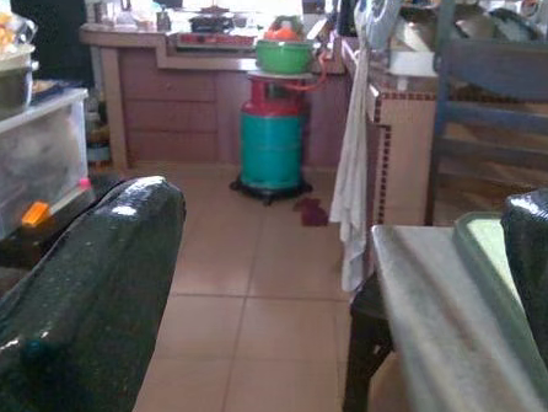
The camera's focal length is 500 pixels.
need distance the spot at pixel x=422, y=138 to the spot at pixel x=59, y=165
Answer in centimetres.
Approx. 87.9 centimeters.

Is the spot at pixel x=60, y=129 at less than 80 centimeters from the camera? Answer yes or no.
No.

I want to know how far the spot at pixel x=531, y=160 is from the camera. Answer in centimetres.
Approx. 99.8 centimeters.

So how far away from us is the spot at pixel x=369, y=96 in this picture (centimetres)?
Approx. 123.6 centimeters.

